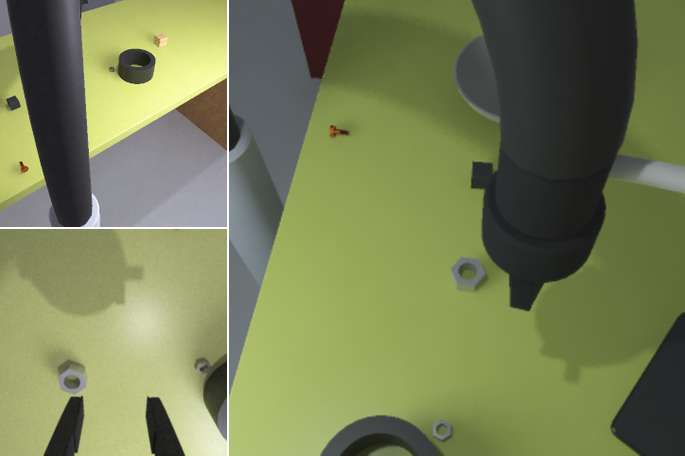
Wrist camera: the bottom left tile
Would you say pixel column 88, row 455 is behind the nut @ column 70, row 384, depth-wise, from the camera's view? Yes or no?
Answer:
Yes
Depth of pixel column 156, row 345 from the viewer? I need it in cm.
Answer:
I'd estimate 27.9 centimetres.
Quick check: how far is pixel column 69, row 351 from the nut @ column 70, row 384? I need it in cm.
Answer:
roughly 4.3 centimetres
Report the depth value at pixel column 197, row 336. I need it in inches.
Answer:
Its depth is about 10.8 inches.
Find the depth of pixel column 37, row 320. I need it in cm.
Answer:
Roughly 27.0 centimetres.
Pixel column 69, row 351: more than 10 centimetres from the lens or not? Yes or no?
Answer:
Yes
